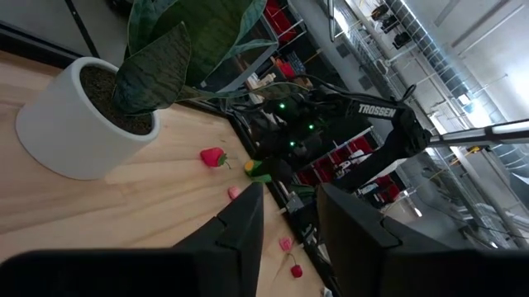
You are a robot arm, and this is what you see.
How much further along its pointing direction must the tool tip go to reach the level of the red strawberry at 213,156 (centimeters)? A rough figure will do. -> 38 centimeters
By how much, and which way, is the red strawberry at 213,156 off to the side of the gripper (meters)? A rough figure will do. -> Left: 0.11 meters
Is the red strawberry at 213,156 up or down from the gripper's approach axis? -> Down
